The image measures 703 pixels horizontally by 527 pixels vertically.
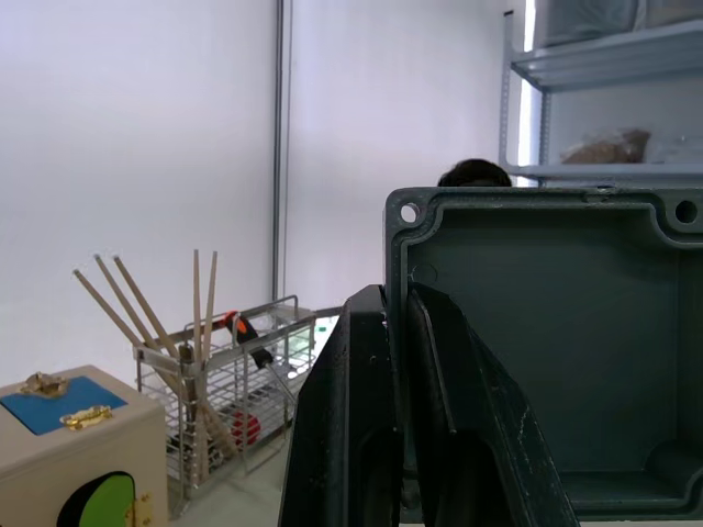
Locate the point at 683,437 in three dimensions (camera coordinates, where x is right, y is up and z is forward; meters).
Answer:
(0.080, -0.043, 0.104)

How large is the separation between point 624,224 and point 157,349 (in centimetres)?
40.3

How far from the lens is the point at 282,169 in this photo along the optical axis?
94.7 centimetres

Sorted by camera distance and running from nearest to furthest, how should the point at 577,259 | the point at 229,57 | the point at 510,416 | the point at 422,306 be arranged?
the point at 510,416
the point at 422,306
the point at 577,259
the point at 229,57

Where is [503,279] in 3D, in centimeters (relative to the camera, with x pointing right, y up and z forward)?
(3.6, -0.4, 10.5)

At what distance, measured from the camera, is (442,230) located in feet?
0.34

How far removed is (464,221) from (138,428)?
0.29 m

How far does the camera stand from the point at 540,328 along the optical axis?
0.10 metres

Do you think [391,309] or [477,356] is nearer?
[477,356]

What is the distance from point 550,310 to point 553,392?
2.1 cm

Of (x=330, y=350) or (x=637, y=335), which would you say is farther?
(x=637, y=335)

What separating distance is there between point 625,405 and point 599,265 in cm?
3.5

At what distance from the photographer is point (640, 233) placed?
0.327 feet

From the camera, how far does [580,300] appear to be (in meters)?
0.10

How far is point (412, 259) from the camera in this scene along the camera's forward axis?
0.340 feet

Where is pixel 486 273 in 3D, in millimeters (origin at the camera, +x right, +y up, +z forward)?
(32, -3, 105)

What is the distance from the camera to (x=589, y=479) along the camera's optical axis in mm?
102

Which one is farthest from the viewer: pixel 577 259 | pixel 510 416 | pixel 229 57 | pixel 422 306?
pixel 229 57

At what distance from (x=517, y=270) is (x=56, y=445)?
0.943 ft

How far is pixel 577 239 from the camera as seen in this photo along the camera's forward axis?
0.340 feet

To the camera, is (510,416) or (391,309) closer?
(510,416)

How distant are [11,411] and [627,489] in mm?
360

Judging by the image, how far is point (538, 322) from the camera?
0.343ft
